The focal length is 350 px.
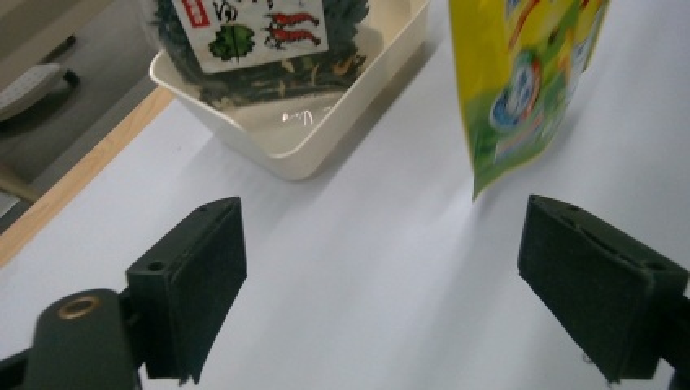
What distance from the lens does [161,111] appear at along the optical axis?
42.0cm

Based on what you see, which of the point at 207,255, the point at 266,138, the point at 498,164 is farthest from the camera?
the point at 266,138

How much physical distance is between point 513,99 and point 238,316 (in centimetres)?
23.4

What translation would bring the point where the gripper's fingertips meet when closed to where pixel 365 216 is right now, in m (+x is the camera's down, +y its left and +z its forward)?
(0.010, -0.006, 0.169)

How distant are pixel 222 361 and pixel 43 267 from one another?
211 millimetres

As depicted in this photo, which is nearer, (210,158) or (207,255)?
(207,255)

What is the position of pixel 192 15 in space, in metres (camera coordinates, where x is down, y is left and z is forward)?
(-0.124, 0.105, 0.242)

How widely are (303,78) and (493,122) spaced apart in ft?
0.56

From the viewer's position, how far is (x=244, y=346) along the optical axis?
0.25 metres

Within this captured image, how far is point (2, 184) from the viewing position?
110.5 centimetres

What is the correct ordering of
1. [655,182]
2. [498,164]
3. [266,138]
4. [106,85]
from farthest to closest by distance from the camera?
[106,85] > [266,138] > [655,182] > [498,164]

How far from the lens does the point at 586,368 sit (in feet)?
0.68

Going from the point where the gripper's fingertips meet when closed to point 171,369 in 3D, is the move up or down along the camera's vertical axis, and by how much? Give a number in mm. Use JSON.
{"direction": "down", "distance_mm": 26}

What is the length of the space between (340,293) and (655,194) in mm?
231

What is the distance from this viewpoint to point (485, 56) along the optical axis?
0.492ft

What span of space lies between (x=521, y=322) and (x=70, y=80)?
6.196 ft

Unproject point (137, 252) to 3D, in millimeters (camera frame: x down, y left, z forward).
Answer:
(51, 184, 311)

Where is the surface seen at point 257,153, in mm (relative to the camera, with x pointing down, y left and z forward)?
(-33, 70, 282)

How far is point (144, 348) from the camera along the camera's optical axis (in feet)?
0.21

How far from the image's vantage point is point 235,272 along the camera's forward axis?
0.298ft

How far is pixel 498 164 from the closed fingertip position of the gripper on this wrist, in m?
0.14

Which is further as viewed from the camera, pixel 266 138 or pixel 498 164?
pixel 266 138

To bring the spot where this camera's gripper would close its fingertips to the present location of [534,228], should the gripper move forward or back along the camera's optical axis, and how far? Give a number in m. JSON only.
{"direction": "back", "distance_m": 0.024}

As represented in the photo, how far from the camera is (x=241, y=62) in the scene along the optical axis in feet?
0.90

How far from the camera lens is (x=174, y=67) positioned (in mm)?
281

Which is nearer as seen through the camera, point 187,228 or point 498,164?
point 187,228

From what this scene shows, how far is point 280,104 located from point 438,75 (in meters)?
0.15
